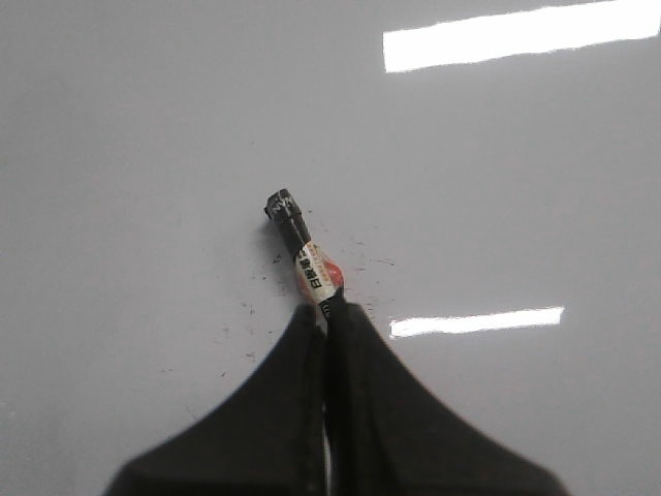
If you stretched a string from the surface at [211, 175] straight to the surface at [594, 164], how long would it be?
Answer: 27.2 cm
distance from camera to the surface at [211, 175]?
Answer: 37.0 cm
Give the depth of the surface at [604, 285] relative to the camera.
Answer: 33.8 cm
If I'm looking through this camera, how far away is the surface at [594, 164]?
Answer: 35.8 cm
Need depth of the surface at [638, 213] from the camera.
Answer: 34.9 cm
